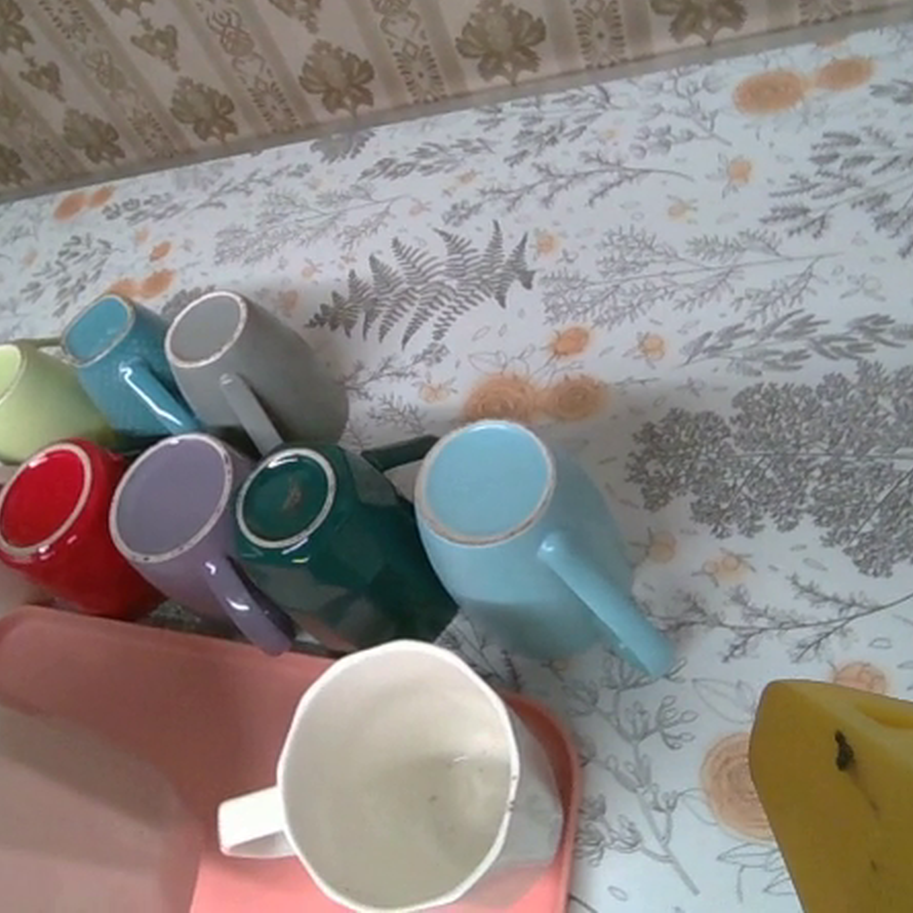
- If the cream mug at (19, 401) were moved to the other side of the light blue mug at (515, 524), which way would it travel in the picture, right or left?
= right
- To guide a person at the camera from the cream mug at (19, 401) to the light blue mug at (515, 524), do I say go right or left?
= right
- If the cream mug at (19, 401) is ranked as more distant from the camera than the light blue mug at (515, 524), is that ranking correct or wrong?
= correct
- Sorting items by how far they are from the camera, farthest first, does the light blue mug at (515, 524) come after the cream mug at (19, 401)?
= yes
